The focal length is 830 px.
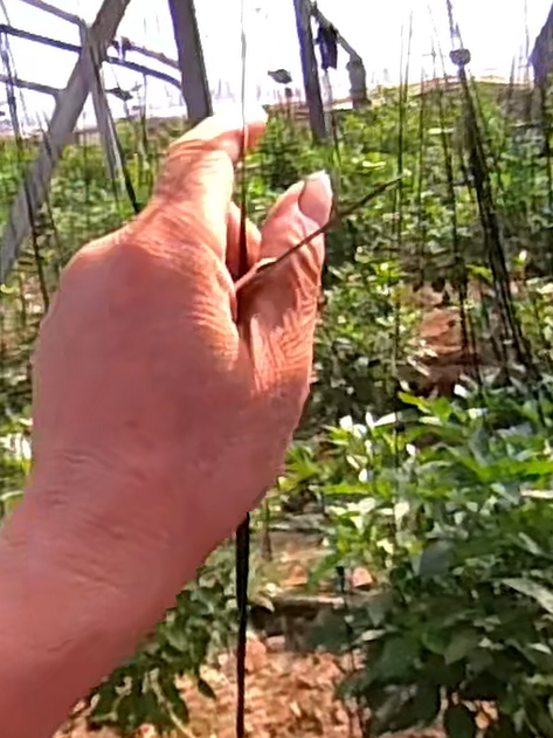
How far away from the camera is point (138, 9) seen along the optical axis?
2644mm

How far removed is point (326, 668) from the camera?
2088 millimetres

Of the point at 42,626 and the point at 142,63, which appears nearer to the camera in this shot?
the point at 42,626

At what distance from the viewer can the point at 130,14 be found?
2658 mm

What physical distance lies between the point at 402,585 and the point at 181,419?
125.5cm

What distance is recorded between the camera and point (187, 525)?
0.222 metres

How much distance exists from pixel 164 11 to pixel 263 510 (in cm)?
174.4

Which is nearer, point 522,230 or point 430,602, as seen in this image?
point 430,602

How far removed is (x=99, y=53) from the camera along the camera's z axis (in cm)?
268.3

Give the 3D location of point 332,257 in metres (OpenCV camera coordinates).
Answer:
(0.198, -0.394, 2.933)

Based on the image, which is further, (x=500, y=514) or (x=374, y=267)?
(x=374, y=267)

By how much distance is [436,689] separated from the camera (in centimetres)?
143.9

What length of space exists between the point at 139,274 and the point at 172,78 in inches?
108.79

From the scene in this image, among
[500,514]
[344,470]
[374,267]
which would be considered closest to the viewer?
[500,514]

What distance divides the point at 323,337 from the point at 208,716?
109.6 cm

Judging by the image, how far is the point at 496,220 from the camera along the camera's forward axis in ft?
9.041

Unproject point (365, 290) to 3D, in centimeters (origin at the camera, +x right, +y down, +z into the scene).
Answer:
(28.6, -25.6, 269.6)

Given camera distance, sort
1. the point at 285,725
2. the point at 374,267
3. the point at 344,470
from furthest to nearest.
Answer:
the point at 374,267 > the point at 285,725 > the point at 344,470

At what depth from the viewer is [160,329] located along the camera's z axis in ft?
0.718

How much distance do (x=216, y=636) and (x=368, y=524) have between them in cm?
55.1

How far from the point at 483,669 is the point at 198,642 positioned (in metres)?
0.571

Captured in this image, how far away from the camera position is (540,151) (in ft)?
8.455

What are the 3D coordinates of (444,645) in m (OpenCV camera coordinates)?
(0.251, 0.409, 1.306)
